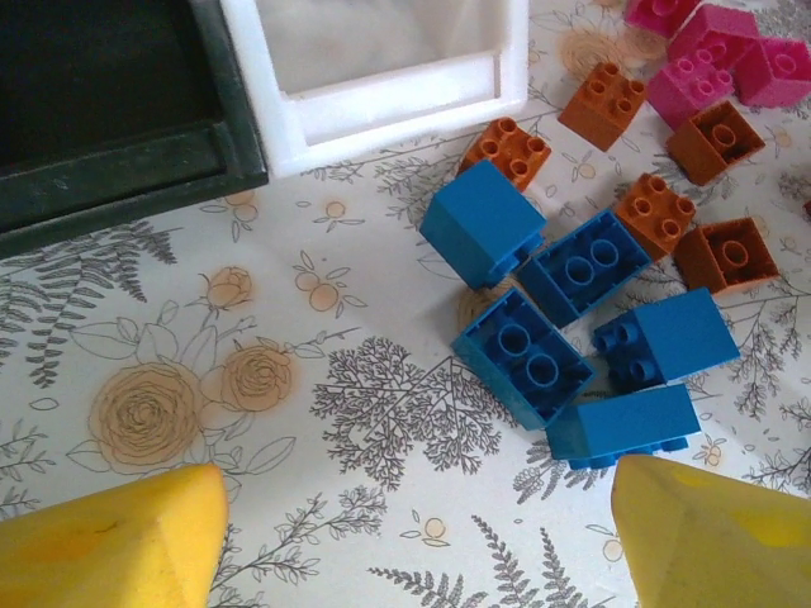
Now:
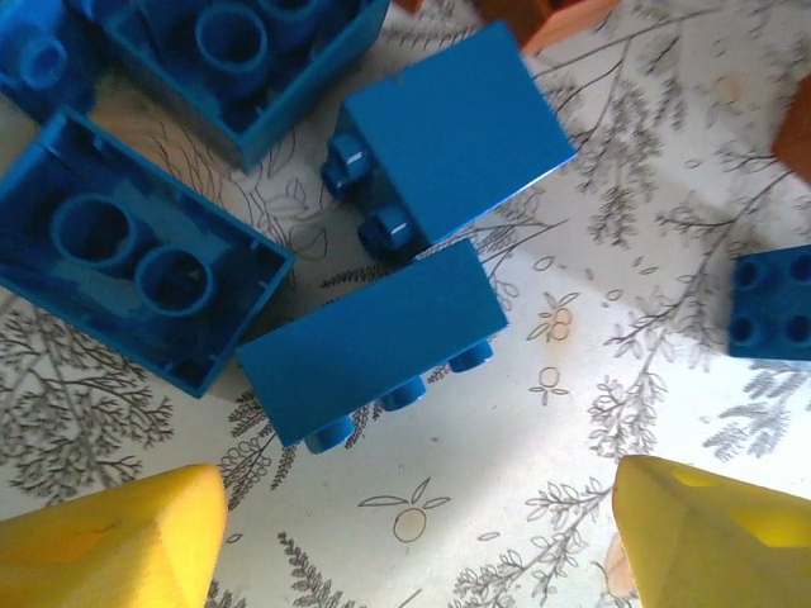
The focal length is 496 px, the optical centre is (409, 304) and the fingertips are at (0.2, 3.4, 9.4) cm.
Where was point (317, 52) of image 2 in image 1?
[616, 283]
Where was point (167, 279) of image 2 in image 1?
[539, 368]
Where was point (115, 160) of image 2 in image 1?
[528, 312]
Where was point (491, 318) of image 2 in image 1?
[692, 425]
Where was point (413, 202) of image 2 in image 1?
[659, 360]
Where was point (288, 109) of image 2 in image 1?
[597, 305]
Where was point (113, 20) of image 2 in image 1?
[538, 256]
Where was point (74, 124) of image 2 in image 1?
[516, 293]
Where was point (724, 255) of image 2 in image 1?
out of view
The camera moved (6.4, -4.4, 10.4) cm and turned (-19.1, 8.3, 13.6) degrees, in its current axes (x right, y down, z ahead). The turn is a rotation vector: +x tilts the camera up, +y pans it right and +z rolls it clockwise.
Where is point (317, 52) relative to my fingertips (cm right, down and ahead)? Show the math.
Same point in image 1: (616, 283)
Lens distortion: small
With the camera's turn undone = (616, 283) rotated by (19.1, -8.3, -13.6) degrees = (519, 72)
Shift in x = 519 − 317 = 202 px
Pixels from centre = 519 − 409 = 110 px
Depth = (focal length × move right − pixels from centre × move ahead) / shift = (496 × 6.4 − 110 × 10.4) / 202 = (3174.4 − 1144) / 202 = 2030.4 / 202 = 10.1 cm
Right of the camera = (x − centre x) × depth / focal length = (317 − 409) × 10.1 / 496 = -1.9 cm
Down from the camera = (y − centre y) × depth / focal length = (52 − 304) × 10.1 / 496 = -5.1 cm
From the fingertips = (right, down, depth) − fingertips = (-1.9, -5.1, 10.1) − (0.2, 3.4, 9.4) = (-2.1, -8.5, 0.7) cm
Would closing now pinch that exact spot? no
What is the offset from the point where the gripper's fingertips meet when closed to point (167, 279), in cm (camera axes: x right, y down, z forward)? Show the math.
Same point in image 1: (539, 368)
Lens distortion: small
With the camera's turn undone = (539, 368) rotated by (19.1, -8.3, -13.6) degrees = (458, 179)
Shift in x = 458 − 167 = 291 px
Pixels from centre = 458 − 409 = 49 px
Depth = (focal length × move right − pixels from centre × move ahead) / shift = (496 × 6.4 − 49 × 10.4) / 291 = (3174.4 − 509.6) / 291 = 2664.8 / 291 = 9.2 cm
Right of the camera = (x − centre x) × depth / focal length = (167 − 409) × 9.2 / 496 = -4.5 cm
Down from the camera = (y − centre y) × depth / focal length = (279 − 304) × 9.2 / 496 = -0.5 cm
From the fingertips = (right, down, depth) − fingertips = (-4.5, -0.5, 9.2) − (0.2, 3.4, 9.4) = (-4.7, -3.9, -0.2) cm
Would closing now pinch that exact spot? no
